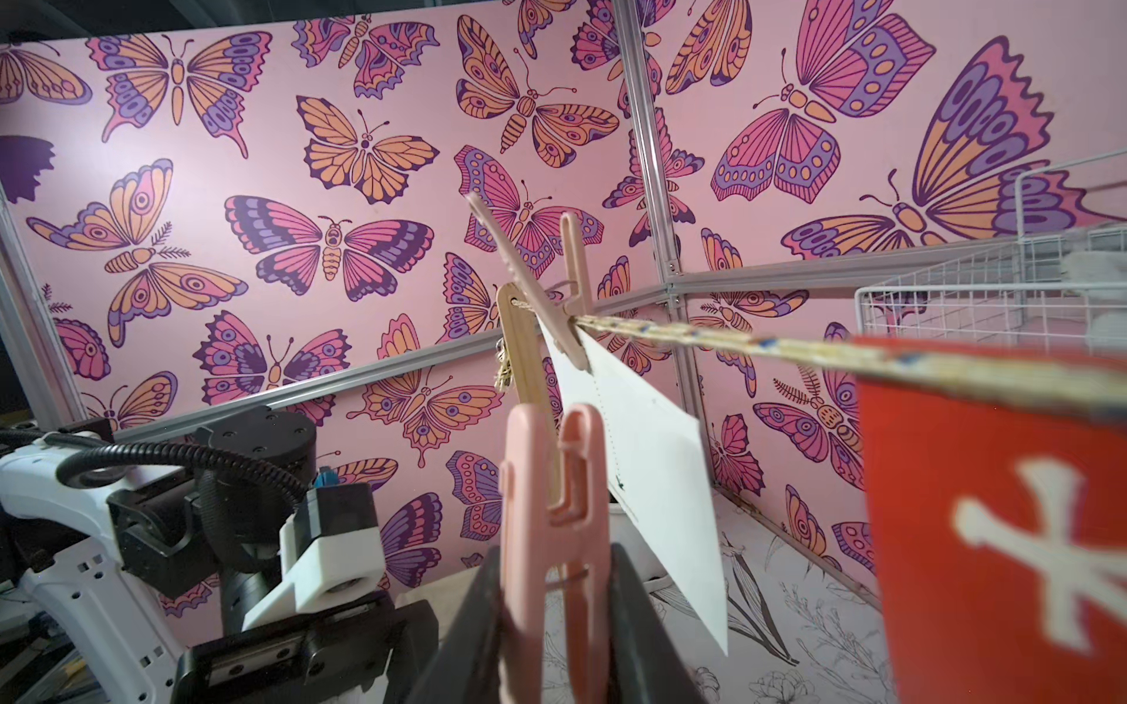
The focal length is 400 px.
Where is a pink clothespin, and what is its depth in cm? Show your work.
Pixel: (553, 536)
Opposite edges: (502, 554), (609, 553)
Size in the image = sqrt((609 - 502)**2 + (554 - 553)**2) = 107 px
Actual size ~ 2.2 cm
Distance from the camera = focal length * actual size / size in the image = 400 * 2.2 / 107 = 8.2 cm
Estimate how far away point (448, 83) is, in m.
0.691
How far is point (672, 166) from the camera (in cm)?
72.7
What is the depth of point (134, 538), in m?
0.261
